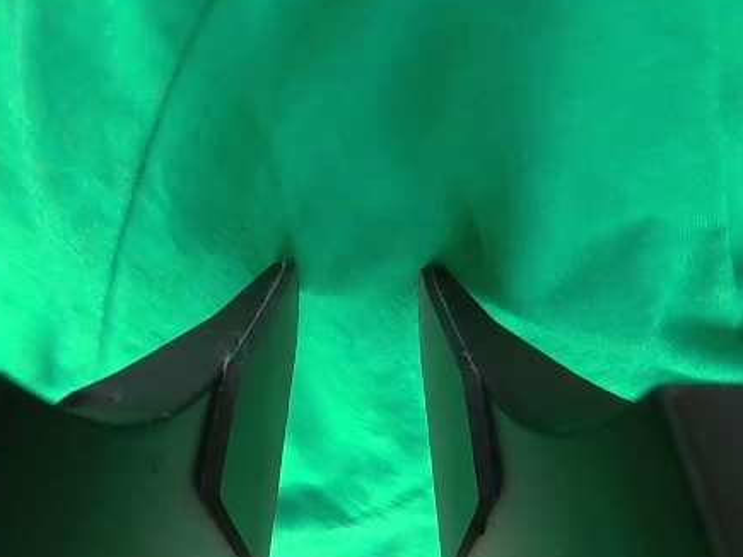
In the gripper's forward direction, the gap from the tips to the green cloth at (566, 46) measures 13 mm.
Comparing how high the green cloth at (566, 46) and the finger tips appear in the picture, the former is higher.
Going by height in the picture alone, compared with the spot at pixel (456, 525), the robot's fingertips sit higher.
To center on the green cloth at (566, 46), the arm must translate right.
